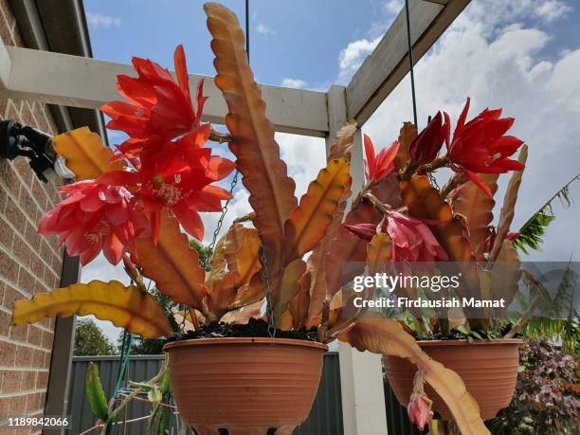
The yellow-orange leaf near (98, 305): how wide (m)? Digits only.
0.059

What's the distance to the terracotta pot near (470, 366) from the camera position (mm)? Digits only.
1226

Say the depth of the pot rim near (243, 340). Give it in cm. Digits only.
103.8

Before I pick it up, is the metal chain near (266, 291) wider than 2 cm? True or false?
False

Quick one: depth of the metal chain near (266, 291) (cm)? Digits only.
111.3

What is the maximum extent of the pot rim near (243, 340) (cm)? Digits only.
25.1

